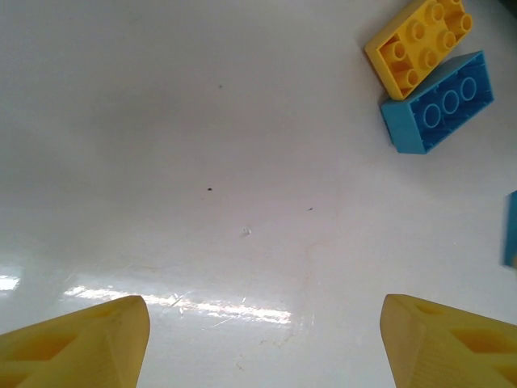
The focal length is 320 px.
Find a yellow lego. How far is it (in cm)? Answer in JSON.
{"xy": [422, 34], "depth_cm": 16.2}
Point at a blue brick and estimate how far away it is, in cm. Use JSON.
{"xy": [455, 92], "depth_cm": 17.6}
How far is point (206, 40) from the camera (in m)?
0.142
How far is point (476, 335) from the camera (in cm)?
7.0
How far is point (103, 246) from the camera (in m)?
0.139
